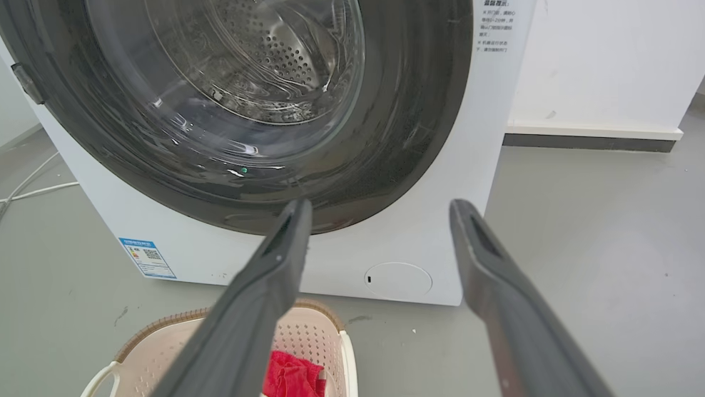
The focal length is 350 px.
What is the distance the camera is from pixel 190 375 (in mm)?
63

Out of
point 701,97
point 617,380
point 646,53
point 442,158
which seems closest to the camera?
point 442,158

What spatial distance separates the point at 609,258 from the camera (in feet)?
2.327

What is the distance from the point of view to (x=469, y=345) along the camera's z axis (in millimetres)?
591

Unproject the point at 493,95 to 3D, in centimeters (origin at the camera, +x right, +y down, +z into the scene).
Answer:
(14.8, -10.9, 35.9)

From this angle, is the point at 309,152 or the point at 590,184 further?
the point at 590,184

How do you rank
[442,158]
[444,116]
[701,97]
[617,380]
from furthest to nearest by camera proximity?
[701,97]
[617,380]
[442,158]
[444,116]

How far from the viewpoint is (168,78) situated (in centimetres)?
44.7

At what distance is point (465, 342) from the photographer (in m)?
0.595

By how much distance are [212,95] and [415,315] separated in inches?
19.36

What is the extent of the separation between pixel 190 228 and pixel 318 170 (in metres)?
0.282

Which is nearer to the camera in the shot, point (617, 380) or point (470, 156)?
point (470, 156)

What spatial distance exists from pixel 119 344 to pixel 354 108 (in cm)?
61.3

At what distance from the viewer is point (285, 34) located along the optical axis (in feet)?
1.305

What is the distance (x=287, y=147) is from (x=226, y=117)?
98 millimetres

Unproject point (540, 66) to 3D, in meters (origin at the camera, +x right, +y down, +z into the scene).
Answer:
(0.484, -0.343, 0.865)

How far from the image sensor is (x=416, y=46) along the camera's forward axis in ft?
1.014

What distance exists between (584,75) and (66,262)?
4.381 feet

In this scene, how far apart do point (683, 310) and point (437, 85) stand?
69.1 centimetres

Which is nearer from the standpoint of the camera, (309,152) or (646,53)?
(309,152)

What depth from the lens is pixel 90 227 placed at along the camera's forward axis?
2.960ft

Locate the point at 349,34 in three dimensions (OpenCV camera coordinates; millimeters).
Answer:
(-4, -170, 358)

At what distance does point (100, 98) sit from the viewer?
42.1 cm
